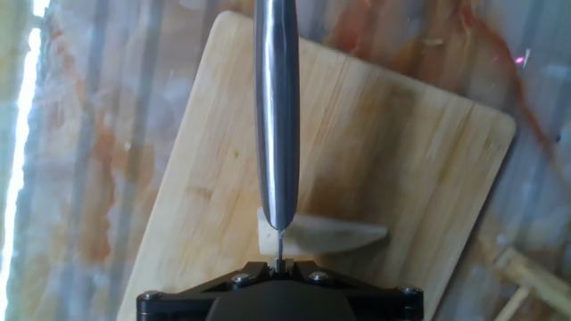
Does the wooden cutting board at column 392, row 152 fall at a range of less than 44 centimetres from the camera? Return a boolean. true
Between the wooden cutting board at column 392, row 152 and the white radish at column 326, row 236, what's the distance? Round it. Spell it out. five centimetres
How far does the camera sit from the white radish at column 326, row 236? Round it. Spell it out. nineteen centimetres
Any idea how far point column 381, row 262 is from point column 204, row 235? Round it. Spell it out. nine centimetres
